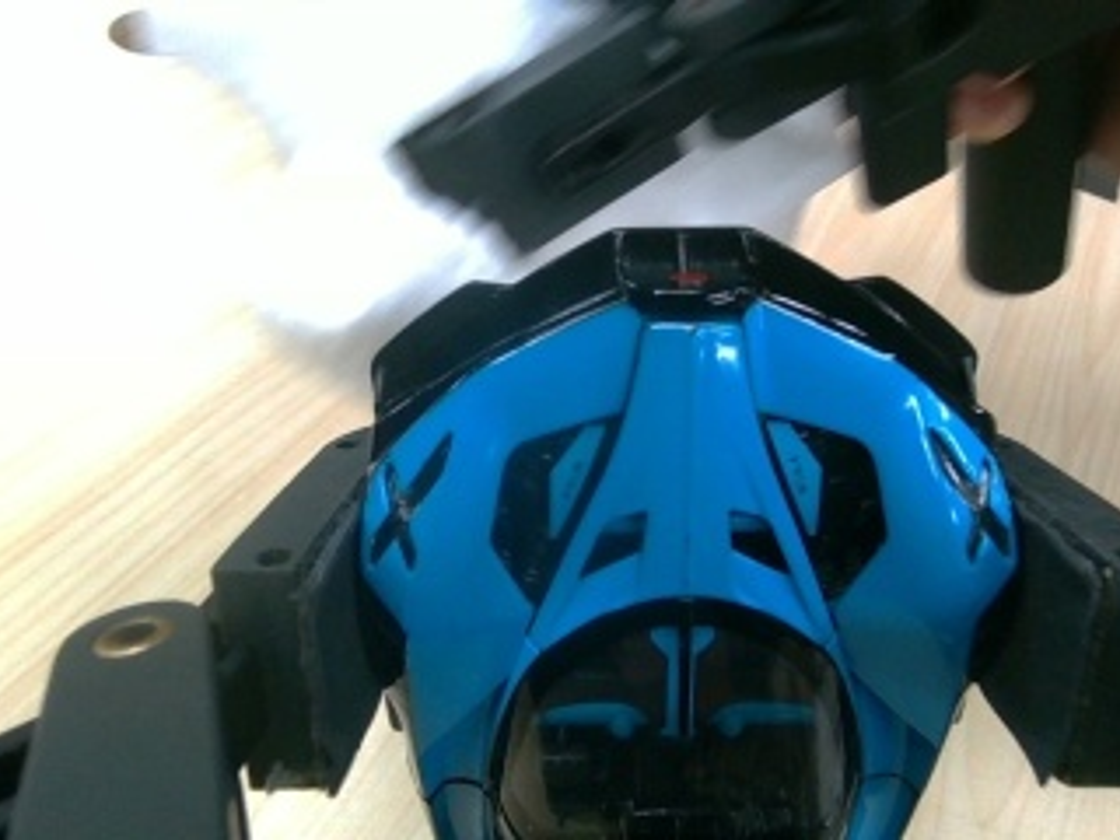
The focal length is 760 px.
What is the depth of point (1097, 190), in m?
0.403
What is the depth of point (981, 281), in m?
0.186
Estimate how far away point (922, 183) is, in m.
0.136
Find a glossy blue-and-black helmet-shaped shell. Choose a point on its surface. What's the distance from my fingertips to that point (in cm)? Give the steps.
Where the fingertips would meet: at (656, 471), depth ~ 11.4 cm
Glossy blue-and-black helmet-shaped shell: at (687, 519), depth ~ 6.3 cm
Forward = object depth - fingertip depth = 6.3 - 11.4 = -5.1 cm
Right of the fingertips ~ -0.2 cm
Down from the fingertips ~ 0.1 cm
Total distance = sqrt(forward**2 + right**2 + down**2) = sqrt((-5.1)**2 + (-0.2)**2 + 0.1**2) = 5.1 cm
